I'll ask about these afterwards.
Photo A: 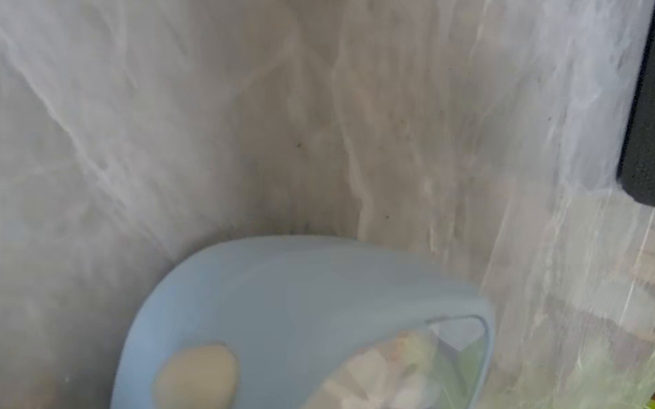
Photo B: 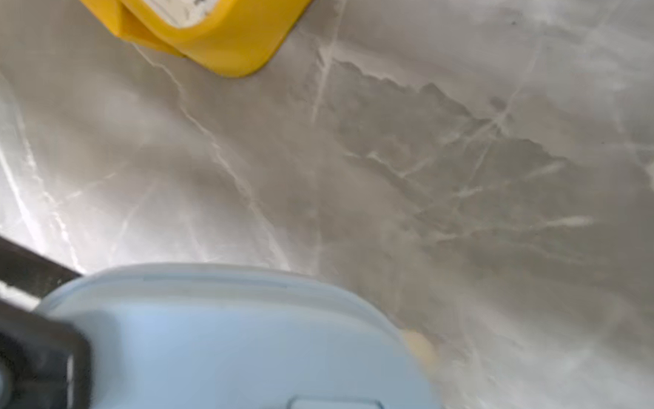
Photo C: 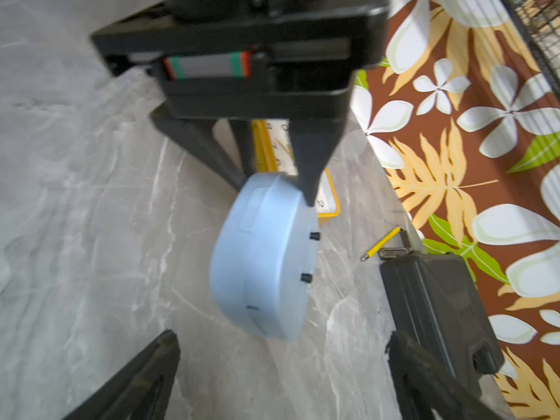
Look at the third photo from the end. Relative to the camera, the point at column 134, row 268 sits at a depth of 95 millimeters.
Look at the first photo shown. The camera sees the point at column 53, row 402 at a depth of 88 millimeters.
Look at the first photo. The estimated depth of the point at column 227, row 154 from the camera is 105 millimeters.
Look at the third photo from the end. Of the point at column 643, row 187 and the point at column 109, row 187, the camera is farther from the point at column 643, row 187.
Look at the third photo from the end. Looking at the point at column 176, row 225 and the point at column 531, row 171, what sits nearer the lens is the point at column 176, row 225.
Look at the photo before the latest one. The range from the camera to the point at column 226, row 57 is 167 millimeters.
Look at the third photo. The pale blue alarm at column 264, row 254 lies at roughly 114 millimeters from the camera.
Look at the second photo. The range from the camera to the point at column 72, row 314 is 80 millimeters.
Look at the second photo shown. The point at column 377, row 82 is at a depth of 180 millimeters.
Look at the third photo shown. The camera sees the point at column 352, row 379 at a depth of 273 millimeters.
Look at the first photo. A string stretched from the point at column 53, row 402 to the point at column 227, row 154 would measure 64 millimeters.
